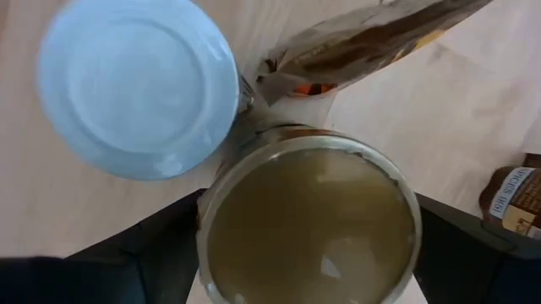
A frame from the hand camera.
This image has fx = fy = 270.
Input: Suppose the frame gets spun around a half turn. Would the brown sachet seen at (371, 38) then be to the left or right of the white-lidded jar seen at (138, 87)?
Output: left
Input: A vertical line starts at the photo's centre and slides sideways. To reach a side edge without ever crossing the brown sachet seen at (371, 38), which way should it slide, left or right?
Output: left
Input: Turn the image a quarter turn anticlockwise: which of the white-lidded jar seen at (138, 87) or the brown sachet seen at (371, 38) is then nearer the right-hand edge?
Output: the white-lidded jar
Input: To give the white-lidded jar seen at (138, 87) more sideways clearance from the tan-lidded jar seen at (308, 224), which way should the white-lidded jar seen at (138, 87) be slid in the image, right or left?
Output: left
